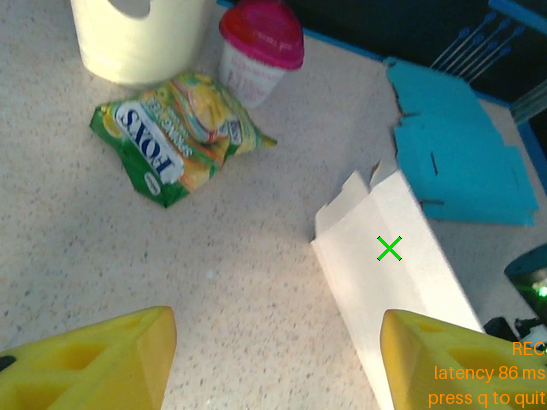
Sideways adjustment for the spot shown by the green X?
Right 87 mm.
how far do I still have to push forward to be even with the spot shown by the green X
151 mm.
